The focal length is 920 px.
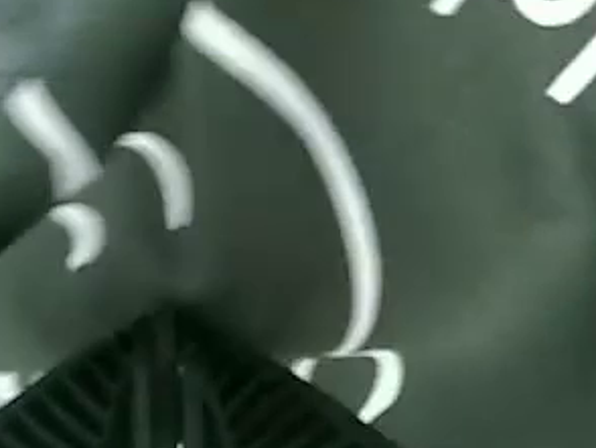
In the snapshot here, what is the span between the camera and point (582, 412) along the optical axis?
158mm

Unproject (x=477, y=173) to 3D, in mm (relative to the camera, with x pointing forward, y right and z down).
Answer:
(134, 25, -7)

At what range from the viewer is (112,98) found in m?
0.117

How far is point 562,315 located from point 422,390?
0.024 metres

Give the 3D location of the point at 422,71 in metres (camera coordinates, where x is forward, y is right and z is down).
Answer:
(0.126, 0.017, -0.021)

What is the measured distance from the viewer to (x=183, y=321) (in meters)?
0.125

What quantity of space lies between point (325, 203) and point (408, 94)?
0.019m

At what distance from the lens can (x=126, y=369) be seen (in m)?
0.112

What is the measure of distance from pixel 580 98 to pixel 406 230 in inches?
1.20

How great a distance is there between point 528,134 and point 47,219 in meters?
0.068

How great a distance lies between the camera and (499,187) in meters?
0.136

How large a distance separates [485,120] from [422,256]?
0.022 meters

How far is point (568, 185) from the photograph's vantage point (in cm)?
13.8

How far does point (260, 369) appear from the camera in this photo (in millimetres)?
114

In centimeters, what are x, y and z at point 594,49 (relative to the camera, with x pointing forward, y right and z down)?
(13.1, 4.1, -2.4)

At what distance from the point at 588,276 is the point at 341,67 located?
53mm

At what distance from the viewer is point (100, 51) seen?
4.50 inches

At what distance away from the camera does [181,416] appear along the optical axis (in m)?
0.116
